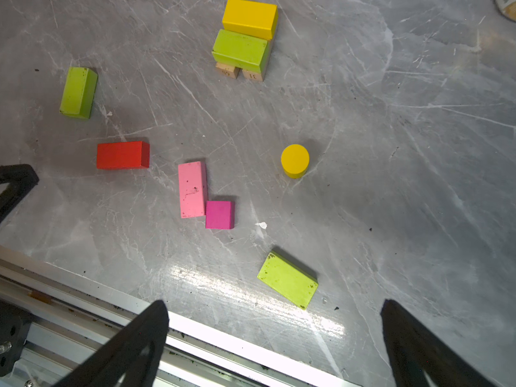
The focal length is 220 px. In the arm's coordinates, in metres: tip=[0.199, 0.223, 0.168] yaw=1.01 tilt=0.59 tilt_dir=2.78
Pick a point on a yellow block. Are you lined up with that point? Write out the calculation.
Yellow block: at (249, 18)
Going straight down, the gripper lands at: (290, 251)
Gap right in the picture: about -0.042 m
Gap up in the picture: about 0.251 m
Picture right, in the arm's axes = (cos(yaw), sin(yaw)) = (cos(1.01), sin(1.01)) = (0.532, 0.847)
Picture up, in the arm's axes = (-sin(yaw), cos(yaw)) = (-0.847, 0.532)
Move = gap right * picture right + gap up * picture up = -0.042 * (0.532, 0.847) + 0.251 * (-0.847, 0.532) = (-0.235, 0.098) m
New position = tip + move = (0.199, 0.223) + (-0.235, 0.098) = (-0.036, 0.321) m
Length of the move = sqrt((-0.235)^2 + 0.098^2) = 0.255 m
Lined up (within 0.02 m)? 0.255 >= 0.02, so no
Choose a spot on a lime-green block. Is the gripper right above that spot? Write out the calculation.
Lime-green block: at (77, 98)
Going straight down, the gripper lands at: (290, 251)
Gap right in the picture: about -0.273 m
Gap up in the picture: about 0.181 m
Picture right, in the arm's axes = (cos(yaw), sin(yaw)) = (cos(1.01), sin(1.01)) = (0.532, 0.847)
Picture up, in the arm's axes = (-sin(yaw), cos(yaw)) = (-0.847, 0.532)
Move = gap right * picture right + gap up * picture up = -0.273 * (0.532, 0.847) + 0.181 * (-0.847, 0.532) = (-0.299, -0.135) m
New position = tip + move = (0.199, 0.223) + (-0.299, -0.135) = (-0.100, 0.088) m
Length of the move = sqrt((-0.299)^2 + (-0.135)^2) = 0.328 m
Lined up (within 0.02 m)? 0.328 >= 0.02, so no
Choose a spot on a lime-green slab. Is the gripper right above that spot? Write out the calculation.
Lime-green slab: at (239, 50)
Going straight down, the gripper lands at: (290, 251)
Gap right in the picture: about -0.054 m
Gap up in the picture: about 0.214 m
Picture right, in the arm's axes = (cos(yaw), sin(yaw)) = (cos(1.01), sin(1.01)) = (0.532, 0.847)
Picture up, in the arm's axes = (-sin(yaw), cos(yaw)) = (-0.847, 0.532)
Move = gap right * picture right + gap up * picture up = -0.054 * (0.532, 0.847) + 0.214 * (-0.847, 0.532) = (-0.210, 0.068) m
New position = tip + move = (0.199, 0.223) + (-0.210, 0.068) = (-0.011, 0.291) m
Length of the move = sqrt((-0.210)^2 + 0.068^2) = 0.221 m
Lined up (within 0.02 m)? 0.221 >= 0.02, so no
